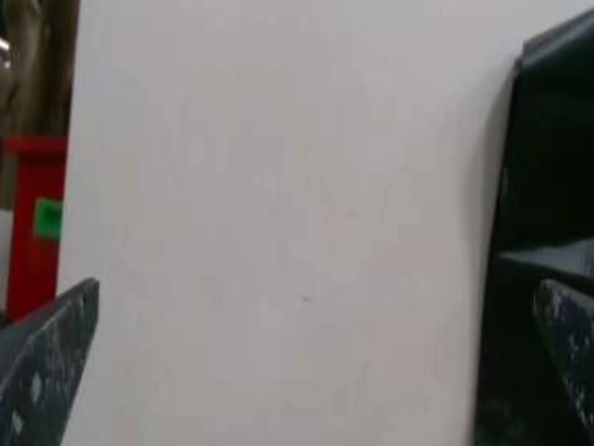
Estimate the camera's range to the spot at pixel (319, 297). No need to be exact. Use a full sentence. In this image, the depth of the spot at pixel (319, 297) is roughly 519mm.
Need depth of the spot at pixel (49, 39) from the camera. No need to be exact. Use a full sentence. The spot at pixel (49, 39) appears at a camera distance of 923mm.
what is distance of the spot at pixel (423, 276) to the camera
No need to be exact. Use a full sentence. Along the camera's viewing axis, the spot at pixel (423, 276) is 502mm out.
I want to know how far the spot at pixel (544, 28) is from the camera. No need to be exact. Use a full sentence. Measured from the camera, the spot at pixel (544, 28) is 489mm away.
Give an estimate of the distance between the spot at pixel (423, 276) and the spot at pixel (49, 39). No need to be exact. Use a full sentence. The 3D distance between the spot at pixel (423, 276) and the spot at pixel (49, 39) comes to 749mm.
what's the real distance the spot at pixel (387, 175) to the spot at pixel (319, 297)
No need to be exact. Use a full sentence. From the spot at pixel (387, 175) to the spot at pixel (319, 297) it is 109mm.
